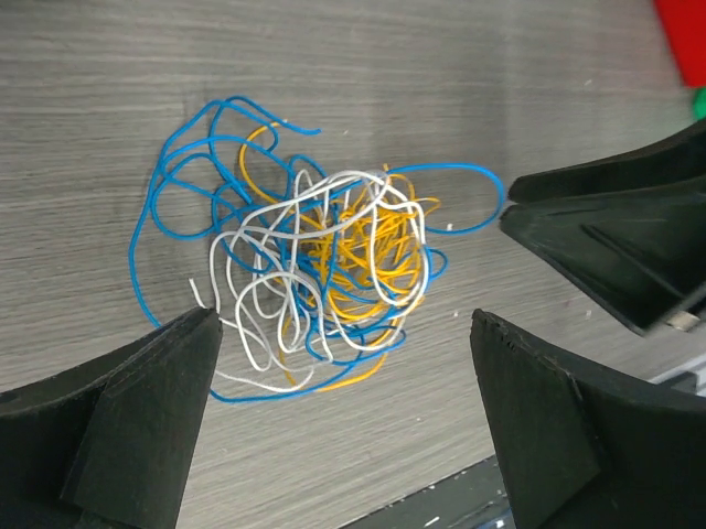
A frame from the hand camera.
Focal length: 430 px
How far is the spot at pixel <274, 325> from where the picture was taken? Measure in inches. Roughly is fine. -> 9in
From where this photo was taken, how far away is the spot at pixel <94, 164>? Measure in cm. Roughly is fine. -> 19cm
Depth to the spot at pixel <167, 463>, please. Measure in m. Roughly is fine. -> 0.11m
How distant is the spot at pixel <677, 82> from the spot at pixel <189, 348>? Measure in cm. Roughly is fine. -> 48cm
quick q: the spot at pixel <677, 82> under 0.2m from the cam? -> no
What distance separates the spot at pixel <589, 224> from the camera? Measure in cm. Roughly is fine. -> 19cm
